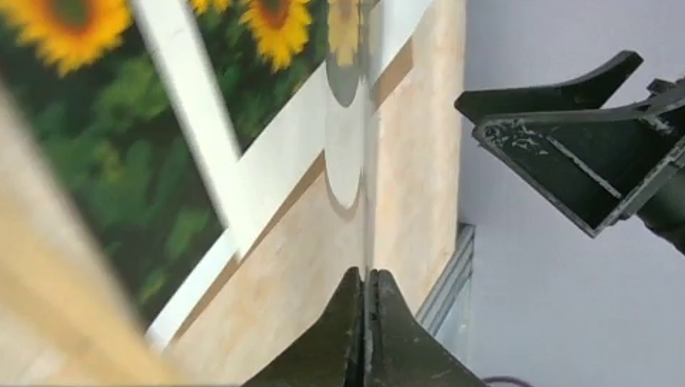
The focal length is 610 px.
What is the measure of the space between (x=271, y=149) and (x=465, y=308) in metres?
0.573

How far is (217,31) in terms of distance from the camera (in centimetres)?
27.7

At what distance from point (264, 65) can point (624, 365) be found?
0.698 meters

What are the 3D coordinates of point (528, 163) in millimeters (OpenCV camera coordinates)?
(94, -15, 306)

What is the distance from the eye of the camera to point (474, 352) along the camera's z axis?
0.903 m

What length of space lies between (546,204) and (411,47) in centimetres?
34.1

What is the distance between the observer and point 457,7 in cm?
58.2

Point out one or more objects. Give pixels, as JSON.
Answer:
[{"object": "thin clear pane", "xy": [368, 149]}]

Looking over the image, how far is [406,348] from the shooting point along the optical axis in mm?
94

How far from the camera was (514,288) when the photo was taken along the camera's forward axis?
0.821 metres

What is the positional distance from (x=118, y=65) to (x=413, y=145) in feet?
1.127

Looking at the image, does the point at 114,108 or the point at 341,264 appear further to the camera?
the point at 341,264

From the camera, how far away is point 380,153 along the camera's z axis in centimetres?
47.8

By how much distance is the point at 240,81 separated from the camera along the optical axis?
0.298m

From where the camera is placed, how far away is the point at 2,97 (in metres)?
0.193

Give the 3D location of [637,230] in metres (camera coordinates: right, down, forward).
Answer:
(0.349, 0.043, 0.706)

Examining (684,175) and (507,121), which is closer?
(507,121)

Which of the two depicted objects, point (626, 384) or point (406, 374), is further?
point (626, 384)
